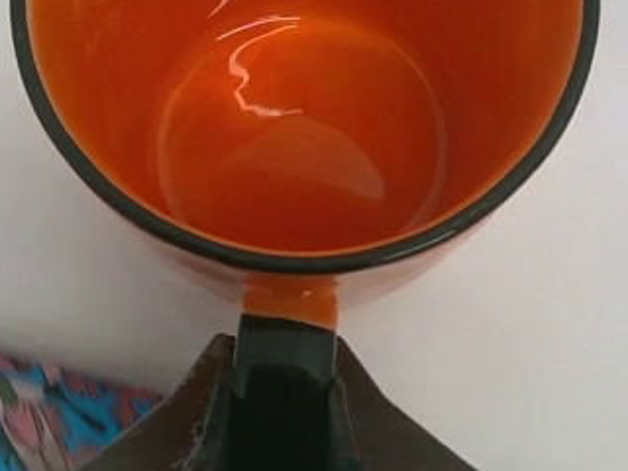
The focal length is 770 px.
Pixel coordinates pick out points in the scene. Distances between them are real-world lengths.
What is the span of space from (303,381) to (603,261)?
4.81 inches

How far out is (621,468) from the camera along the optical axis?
0.20 metres

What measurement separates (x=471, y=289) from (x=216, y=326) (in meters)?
0.07

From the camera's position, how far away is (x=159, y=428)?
9.5 cm

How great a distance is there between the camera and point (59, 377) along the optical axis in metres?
0.17

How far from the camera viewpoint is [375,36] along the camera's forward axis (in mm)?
168

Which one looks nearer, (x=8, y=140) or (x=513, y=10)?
(x=513, y=10)

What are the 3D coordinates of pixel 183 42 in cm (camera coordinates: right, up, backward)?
(-2.7, 4.0, -16.0)

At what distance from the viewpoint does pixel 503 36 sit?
0.450 ft

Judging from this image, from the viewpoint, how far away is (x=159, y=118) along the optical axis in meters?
0.17

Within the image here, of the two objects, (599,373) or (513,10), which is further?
(599,373)

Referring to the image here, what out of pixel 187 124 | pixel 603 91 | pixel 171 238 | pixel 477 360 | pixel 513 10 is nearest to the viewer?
pixel 171 238

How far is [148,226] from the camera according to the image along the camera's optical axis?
10.6 cm

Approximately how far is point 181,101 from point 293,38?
2.8cm

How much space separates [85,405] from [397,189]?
0.09 m

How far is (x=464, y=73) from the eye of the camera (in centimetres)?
15.4

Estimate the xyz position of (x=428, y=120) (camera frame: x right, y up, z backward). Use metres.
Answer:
(0.025, 0.025, -0.166)

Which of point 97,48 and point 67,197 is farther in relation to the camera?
point 67,197

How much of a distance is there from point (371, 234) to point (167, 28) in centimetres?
5.9

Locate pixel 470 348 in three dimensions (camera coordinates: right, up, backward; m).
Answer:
(0.041, -0.030, -0.200)

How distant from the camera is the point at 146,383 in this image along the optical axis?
18.1cm

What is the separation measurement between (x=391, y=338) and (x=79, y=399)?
0.08m

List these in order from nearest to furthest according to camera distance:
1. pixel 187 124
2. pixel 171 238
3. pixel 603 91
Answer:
pixel 171 238, pixel 187 124, pixel 603 91
